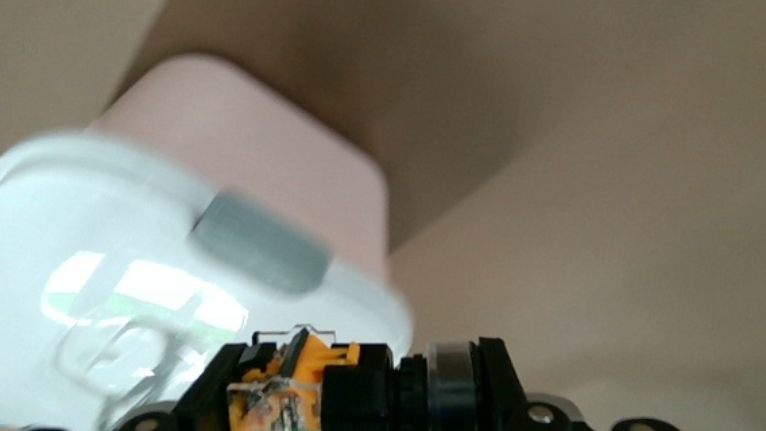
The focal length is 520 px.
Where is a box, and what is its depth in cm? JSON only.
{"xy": [192, 278], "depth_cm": 26.8}
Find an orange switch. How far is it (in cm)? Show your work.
Pixel: (279, 430)
Opposite edges: (229, 392), (320, 419)
Apparent size = sqrt((320 - 229)**2 + (419 - 392)**2) = 95 px
Real size ~ 2.5 cm
Depth = focal length * real size / apparent size = 520 * 2.5 / 95 = 13.7 cm
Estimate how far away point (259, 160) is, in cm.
30.0
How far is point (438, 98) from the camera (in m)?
0.365
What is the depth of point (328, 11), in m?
0.329
